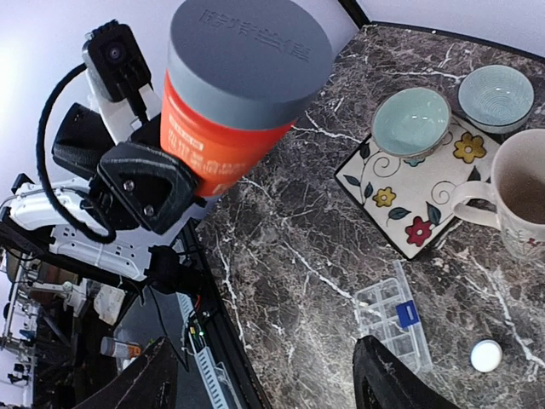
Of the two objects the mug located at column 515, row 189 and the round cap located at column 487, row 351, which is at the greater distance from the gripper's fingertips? mug
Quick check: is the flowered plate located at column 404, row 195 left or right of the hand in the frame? right
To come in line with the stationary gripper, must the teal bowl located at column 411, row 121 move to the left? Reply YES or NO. YES
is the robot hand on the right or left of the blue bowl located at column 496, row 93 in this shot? left
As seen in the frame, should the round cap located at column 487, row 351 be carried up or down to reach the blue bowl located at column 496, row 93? up
